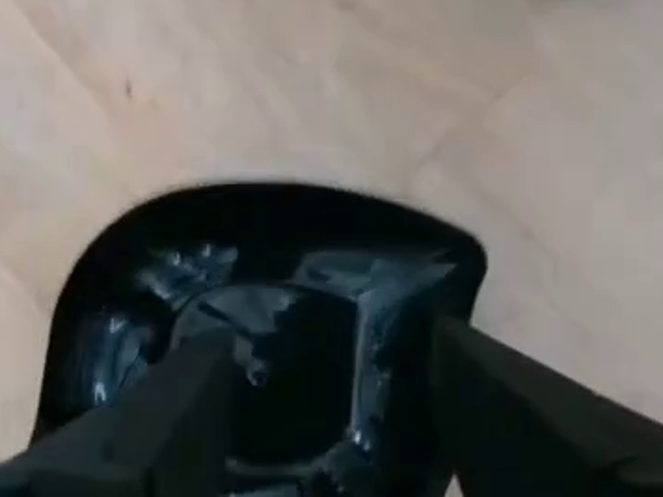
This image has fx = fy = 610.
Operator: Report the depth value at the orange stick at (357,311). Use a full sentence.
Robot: I can't find the orange stick in this picture.
Operator: I'd like to know the distance between the mini plate at (263,369) and the spot at pixel (200,416). Use a full sentence.
Robot: The straight-line distance between the mini plate at (263,369) and the spot at pixel (200,416) is 67 millimeters.
